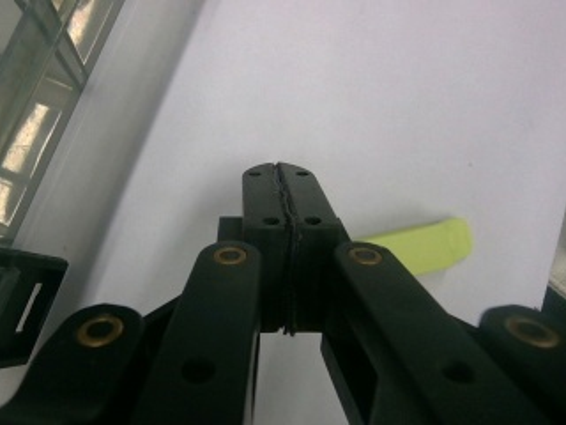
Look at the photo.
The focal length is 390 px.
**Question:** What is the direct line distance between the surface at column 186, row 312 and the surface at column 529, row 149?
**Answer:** Approximately 5.3 inches.

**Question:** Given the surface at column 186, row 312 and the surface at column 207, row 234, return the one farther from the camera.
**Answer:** The surface at column 207, row 234 is farther.

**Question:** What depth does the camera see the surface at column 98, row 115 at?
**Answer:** The surface at column 98, row 115 sits about 4.1 inches away.

